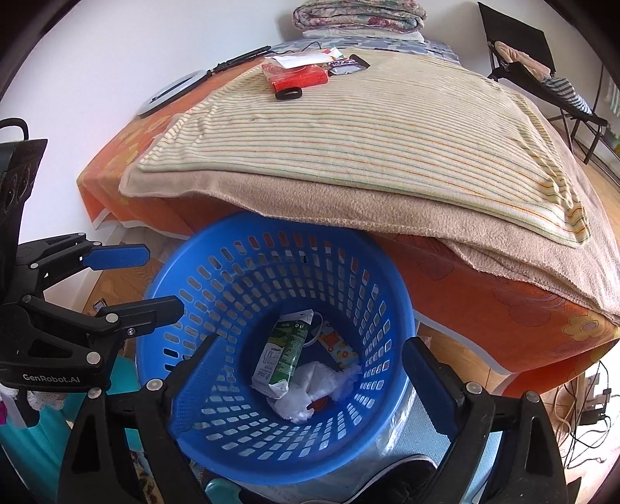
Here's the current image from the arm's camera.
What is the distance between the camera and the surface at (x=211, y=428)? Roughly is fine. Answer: ~7 in
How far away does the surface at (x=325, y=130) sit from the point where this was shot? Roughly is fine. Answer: ~8 in
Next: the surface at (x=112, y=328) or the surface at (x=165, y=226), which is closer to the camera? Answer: the surface at (x=112, y=328)
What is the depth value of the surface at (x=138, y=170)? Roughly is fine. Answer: ~9 in
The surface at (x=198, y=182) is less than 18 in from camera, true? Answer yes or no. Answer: yes
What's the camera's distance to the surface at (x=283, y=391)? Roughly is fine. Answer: ~12 in
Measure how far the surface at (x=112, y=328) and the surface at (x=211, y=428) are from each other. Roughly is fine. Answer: ~6 in
